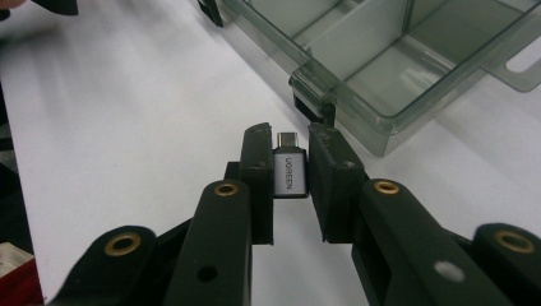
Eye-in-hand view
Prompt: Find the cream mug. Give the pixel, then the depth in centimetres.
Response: Cream mug not visible.

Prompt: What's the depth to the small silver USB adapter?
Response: 9.6 centimetres.

